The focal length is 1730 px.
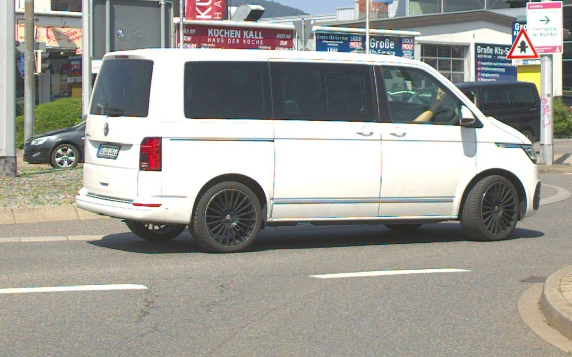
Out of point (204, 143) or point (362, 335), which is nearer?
point (362, 335)

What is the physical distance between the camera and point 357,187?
666 inches

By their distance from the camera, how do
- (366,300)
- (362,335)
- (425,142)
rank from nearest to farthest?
1. (362,335)
2. (366,300)
3. (425,142)

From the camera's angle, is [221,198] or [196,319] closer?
[196,319]

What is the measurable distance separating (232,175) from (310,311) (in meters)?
4.21

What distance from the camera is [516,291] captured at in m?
13.8

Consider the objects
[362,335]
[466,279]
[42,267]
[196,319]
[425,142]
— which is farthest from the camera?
[425,142]

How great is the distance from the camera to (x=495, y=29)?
7820 centimetres

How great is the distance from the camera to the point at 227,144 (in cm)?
1632

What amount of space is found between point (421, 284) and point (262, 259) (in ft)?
9.52

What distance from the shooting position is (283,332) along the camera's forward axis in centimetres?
1118

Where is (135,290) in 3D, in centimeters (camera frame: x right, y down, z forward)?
(-118, 88, 1359)

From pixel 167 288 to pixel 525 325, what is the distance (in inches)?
131

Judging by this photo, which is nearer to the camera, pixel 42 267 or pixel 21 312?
pixel 21 312

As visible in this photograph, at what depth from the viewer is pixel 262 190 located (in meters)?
16.5

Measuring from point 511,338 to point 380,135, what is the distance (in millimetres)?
6191

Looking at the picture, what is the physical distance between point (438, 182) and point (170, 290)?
14.9 feet

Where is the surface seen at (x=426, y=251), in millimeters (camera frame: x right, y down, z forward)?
(1421, 731, 17592)

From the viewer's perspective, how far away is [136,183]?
52.5 feet

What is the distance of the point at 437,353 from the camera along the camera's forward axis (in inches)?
403

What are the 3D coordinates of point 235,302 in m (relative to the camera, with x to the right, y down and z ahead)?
(-0.38, 0.93, 13.05)

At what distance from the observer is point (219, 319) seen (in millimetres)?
11800

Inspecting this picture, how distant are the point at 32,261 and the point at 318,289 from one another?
361 cm
